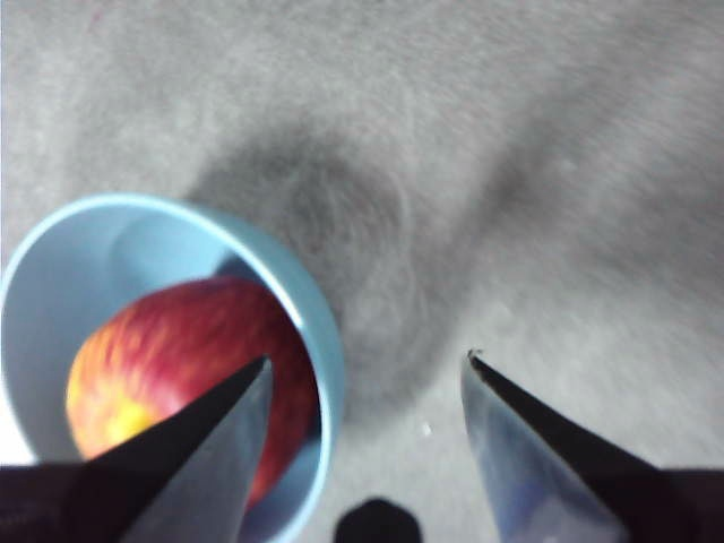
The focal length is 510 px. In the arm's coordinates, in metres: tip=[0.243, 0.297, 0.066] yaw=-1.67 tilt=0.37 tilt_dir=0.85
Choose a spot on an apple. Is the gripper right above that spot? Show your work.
Apple: at (170, 338)
Spot straight below the gripper: (415, 319)
Offset right in the picture ≈ -0.057 m
Offset up in the picture ≈ 0.003 m
Picture right, in the arm's axes = (cos(yaw), sin(yaw)) = (cos(-1.67), sin(-1.67)) = (-0.099, -0.995)
Picture up, in the arm's axes = (-sin(yaw), cos(yaw)) = (0.995, -0.099)
Move = offset right · picture right + offset up · picture up = -0.057 · (-0.099, -0.995) + 0.003 · (0.995, -0.099) = (0.009, 0.056) m
New position = tip + move = (0.243, 0.297) + (0.009, 0.056) = (0.252, 0.353) m
Length of the move = √(0.009² + 0.056²) = 0.057 m
Lined up (within 0.02 m)? 0.057 ≥ 0.02, so no
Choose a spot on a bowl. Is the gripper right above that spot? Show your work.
Bowl: at (68, 260)
Spot straight below the gripper: (415, 319)
Offset right in the picture ≈ -0.116 m
Offset up in the picture ≈ 0.020 m
Picture right, in the arm's axes = (cos(yaw), sin(yaw)) = (cos(-1.67), sin(-1.67)) = (-0.099, -0.995)
Picture up, in the arm's axes = (-sin(yaw), cos(yaw)) = (0.995, -0.099)
Move = offset right · picture right + offset up · picture up = -0.116 · (-0.099, -0.995) + 0.020 · (0.995, -0.099) = (0.031, 0.113) m
New position = tip + move = (0.243, 0.297) + (0.031, 0.113) = (0.274, 0.410) m
Length of the move = √(0.031² + 0.113²) = 0.117 m
Lined up (within 0.02 m)? 0.117 ≥ 0.02, so no
